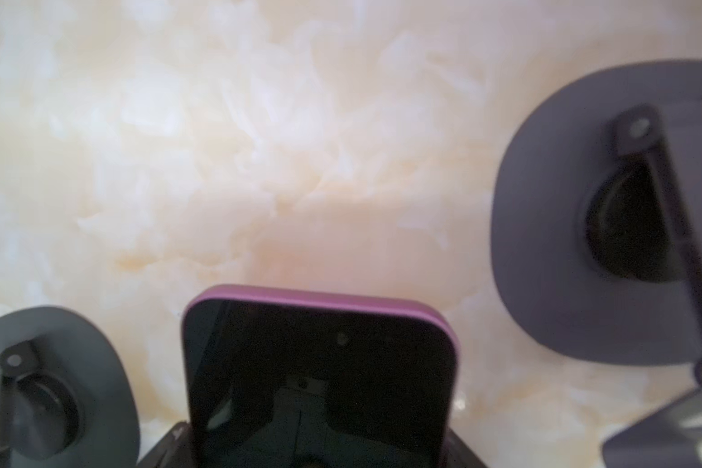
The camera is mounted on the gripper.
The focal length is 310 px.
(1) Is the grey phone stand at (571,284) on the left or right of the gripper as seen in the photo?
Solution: right
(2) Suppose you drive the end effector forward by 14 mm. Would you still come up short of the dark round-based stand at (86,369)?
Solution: yes
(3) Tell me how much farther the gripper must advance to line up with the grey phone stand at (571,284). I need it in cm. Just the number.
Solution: 1.8
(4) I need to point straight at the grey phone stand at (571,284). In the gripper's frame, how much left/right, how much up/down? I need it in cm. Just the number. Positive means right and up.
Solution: 8.2, 4.0
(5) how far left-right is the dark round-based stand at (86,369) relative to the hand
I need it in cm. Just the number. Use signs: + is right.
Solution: -8.8
